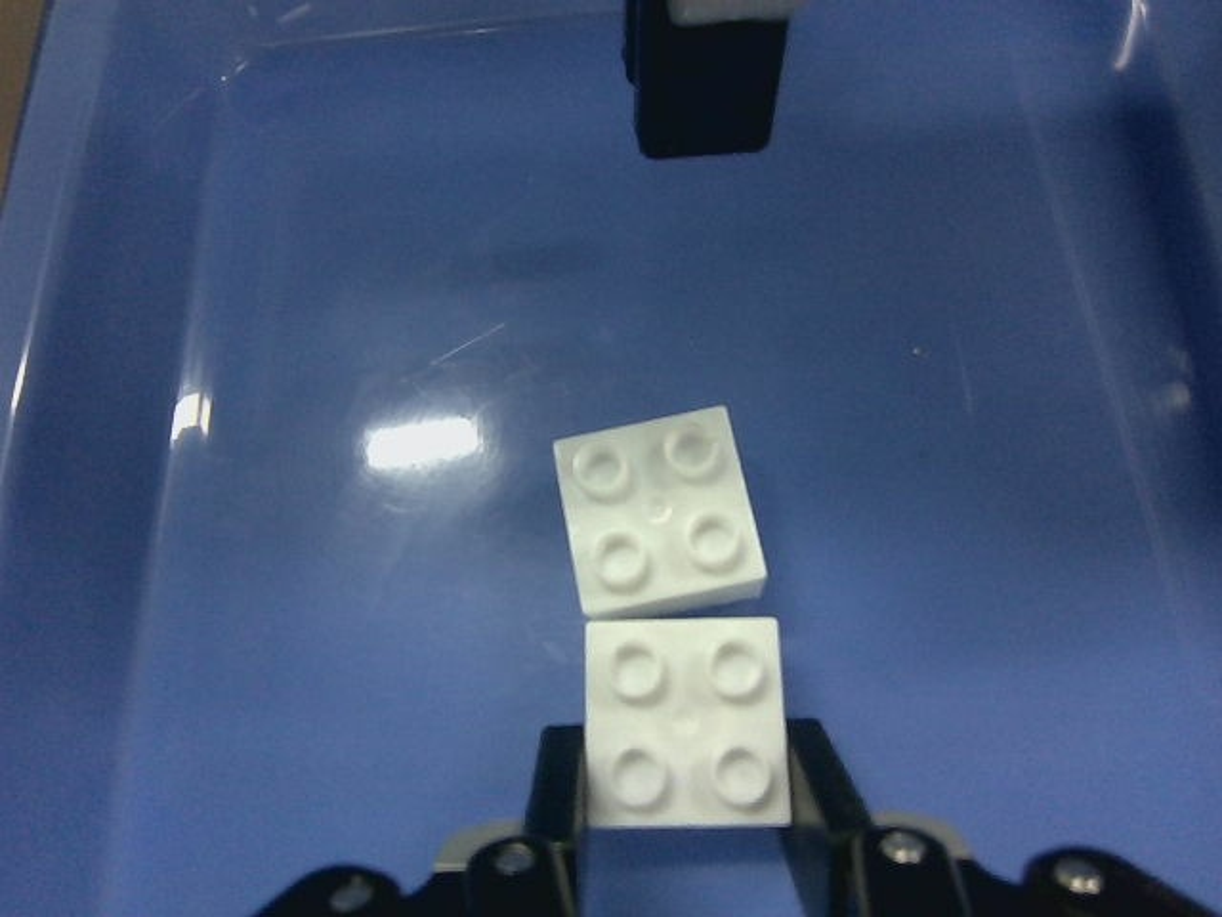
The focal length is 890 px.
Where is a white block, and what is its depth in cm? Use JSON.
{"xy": [663, 539], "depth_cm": 15.0}
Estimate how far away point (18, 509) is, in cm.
15.9
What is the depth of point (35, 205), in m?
0.176
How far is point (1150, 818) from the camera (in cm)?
14.7
